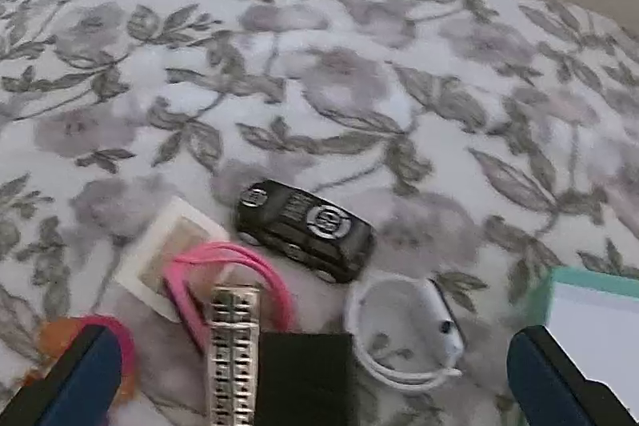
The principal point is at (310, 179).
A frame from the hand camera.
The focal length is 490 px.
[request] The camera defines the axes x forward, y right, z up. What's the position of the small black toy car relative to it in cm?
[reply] (24.0, -1.8, -1.1)
